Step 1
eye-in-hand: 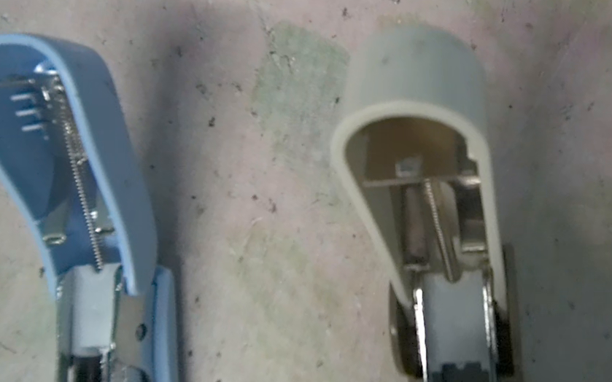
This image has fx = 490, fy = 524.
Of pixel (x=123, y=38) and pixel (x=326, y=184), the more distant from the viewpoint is pixel (x=123, y=38).
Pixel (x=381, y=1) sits 0.136 m from the camera.
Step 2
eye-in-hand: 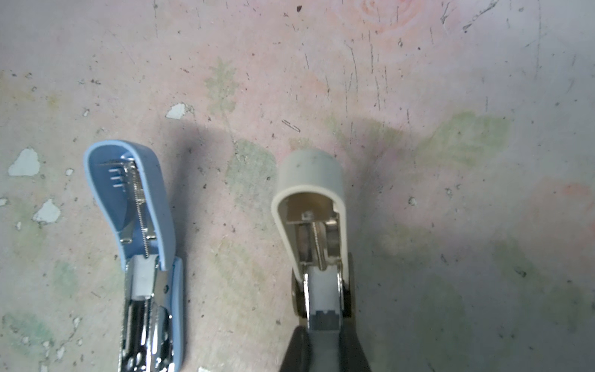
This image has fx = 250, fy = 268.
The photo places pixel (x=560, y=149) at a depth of 0.122 m.
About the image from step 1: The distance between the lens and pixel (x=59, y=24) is 0.175 m.
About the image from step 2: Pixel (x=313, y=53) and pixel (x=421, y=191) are 0.100 m apart.
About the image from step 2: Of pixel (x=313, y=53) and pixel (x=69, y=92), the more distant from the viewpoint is pixel (x=69, y=92).
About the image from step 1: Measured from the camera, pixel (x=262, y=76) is 0.148 m away.
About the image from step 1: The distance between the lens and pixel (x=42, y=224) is 0.145 m.
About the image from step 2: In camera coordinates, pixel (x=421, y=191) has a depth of 0.130 m.
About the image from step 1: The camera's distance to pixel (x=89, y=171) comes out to 0.144 m.
